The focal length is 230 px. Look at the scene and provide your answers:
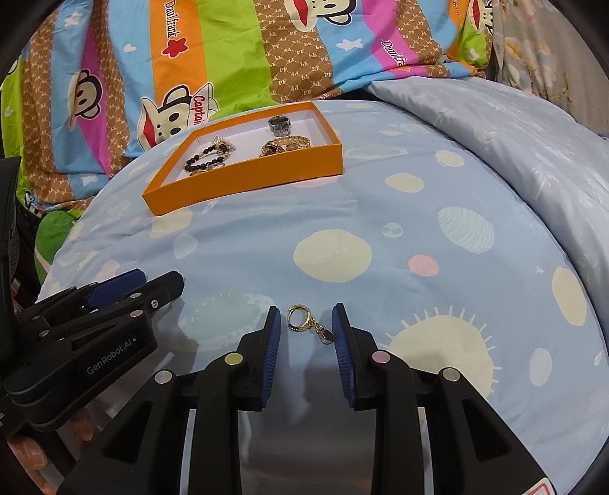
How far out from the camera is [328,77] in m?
0.399

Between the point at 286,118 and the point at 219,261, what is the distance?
26.4cm

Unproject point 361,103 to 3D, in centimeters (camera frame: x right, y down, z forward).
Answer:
(11.1, -30.5, 39.1)

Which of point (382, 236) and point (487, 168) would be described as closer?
point (382, 236)

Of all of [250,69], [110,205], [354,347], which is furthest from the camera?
[250,69]

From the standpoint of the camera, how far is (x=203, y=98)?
16.33 inches

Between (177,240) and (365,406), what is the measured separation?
7.59 inches

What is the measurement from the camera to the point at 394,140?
0.250 meters

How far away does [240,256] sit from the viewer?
6.37 inches

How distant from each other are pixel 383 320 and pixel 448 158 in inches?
8.25

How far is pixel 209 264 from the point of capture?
16.2 cm

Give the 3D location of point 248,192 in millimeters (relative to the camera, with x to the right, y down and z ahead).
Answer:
(-54, -60, 212)

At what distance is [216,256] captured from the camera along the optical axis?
16.6cm

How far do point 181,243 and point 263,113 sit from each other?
266 mm

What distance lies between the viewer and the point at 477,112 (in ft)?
0.787

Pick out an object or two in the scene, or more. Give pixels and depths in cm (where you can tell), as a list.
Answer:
- orange tray [247, 171]: 19.9 cm
- pale blue duvet [514, 133]
- small charm [299, 319]: 12.6 cm

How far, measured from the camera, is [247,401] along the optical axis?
64 mm

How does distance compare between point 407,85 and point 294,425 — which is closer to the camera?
point 294,425
